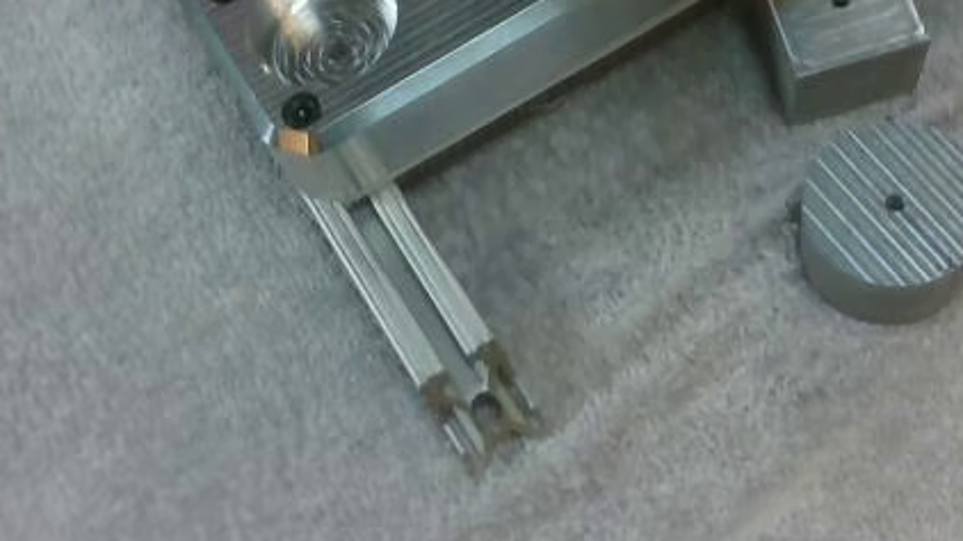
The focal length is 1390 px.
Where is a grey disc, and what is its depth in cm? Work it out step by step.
Pixel: (895, 202)
Edges: (859, 318), (923, 125)
Span in the image = sqrt((923 - 859)**2 + (318 - 125)**2) = 203 px
Actual span ~ 5.5 cm
Depth = focal length * actual span / span in the image = 1390 * 5.5 / 203 = 37.7 cm
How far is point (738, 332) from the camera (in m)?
0.392
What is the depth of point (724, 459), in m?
0.379
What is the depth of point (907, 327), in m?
0.388
